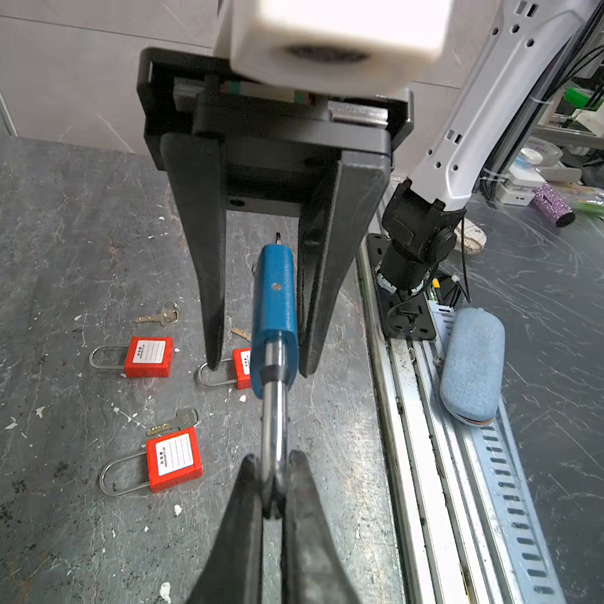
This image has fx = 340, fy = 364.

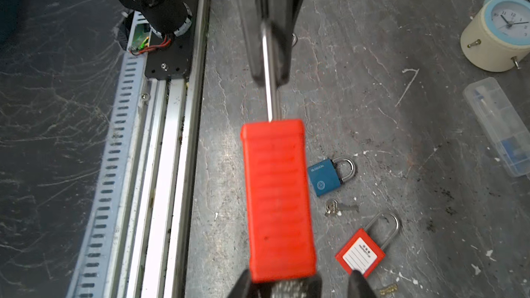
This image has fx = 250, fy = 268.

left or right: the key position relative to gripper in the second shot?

right

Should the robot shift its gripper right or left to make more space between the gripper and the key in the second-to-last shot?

right

